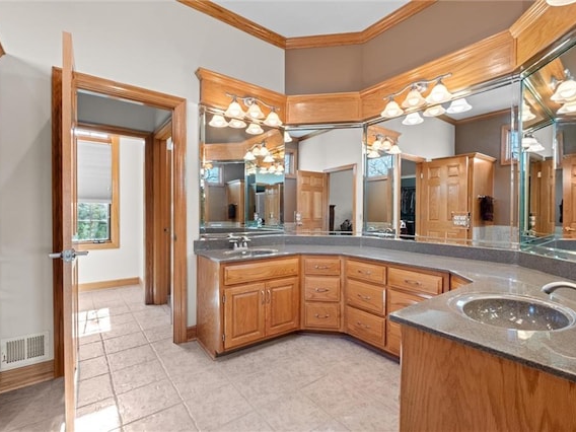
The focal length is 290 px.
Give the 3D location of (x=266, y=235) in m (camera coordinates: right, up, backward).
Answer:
(-0.23, -0.21, -3.15)

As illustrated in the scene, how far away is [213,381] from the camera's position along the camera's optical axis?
2033 mm

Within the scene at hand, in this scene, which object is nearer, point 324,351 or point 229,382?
point 229,382

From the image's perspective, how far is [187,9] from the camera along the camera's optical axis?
267cm

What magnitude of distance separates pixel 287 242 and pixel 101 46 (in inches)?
92.6

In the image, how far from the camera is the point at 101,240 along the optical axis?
4.52 m

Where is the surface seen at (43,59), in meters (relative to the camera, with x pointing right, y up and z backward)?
(-1.69, 1.08, -2.05)

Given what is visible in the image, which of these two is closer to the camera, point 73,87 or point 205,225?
point 73,87

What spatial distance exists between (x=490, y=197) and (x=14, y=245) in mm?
3459

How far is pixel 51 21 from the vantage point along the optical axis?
6.84 ft

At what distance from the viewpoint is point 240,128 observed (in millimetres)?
3033

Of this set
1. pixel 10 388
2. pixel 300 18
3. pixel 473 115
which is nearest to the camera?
pixel 10 388

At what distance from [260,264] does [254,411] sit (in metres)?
1.05

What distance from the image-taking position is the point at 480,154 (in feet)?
7.66

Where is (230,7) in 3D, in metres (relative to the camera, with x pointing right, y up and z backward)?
(-0.55, 1.99, -2.80)

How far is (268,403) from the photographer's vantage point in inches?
71.1

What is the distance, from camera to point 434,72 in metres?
2.50

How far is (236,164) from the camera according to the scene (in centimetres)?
304

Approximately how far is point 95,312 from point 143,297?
1.90 feet

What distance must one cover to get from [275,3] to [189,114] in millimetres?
1303

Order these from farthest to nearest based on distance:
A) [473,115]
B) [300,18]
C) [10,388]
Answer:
[300,18] → [473,115] → [10,388]

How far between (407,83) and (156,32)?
2267 millimetres
